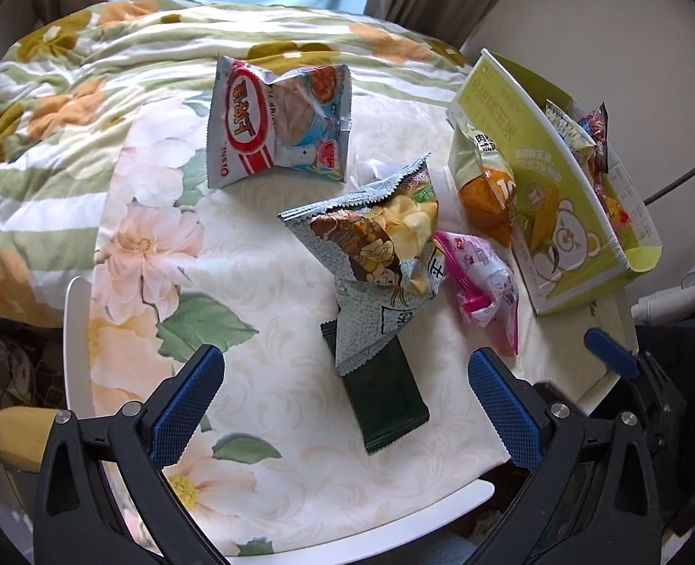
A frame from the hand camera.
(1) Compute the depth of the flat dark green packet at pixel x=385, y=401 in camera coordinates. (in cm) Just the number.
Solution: 21.6
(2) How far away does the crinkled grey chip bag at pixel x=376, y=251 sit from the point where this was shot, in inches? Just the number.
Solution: 6.2
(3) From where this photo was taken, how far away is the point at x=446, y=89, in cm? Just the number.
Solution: 83.3
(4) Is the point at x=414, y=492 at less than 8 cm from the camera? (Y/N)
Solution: N
